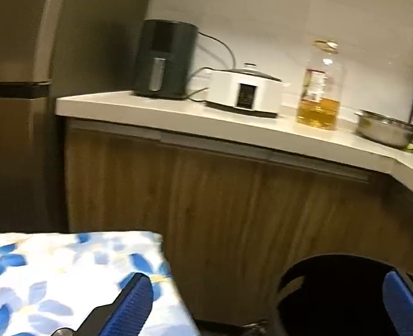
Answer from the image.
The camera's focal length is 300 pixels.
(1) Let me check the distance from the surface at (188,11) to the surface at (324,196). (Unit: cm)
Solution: 98.7
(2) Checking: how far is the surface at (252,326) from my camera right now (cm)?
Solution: 86.1
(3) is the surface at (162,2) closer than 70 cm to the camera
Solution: no
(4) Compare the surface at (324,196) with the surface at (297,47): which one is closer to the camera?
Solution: surface at (324,196)
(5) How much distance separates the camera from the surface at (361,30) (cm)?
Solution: 108.0
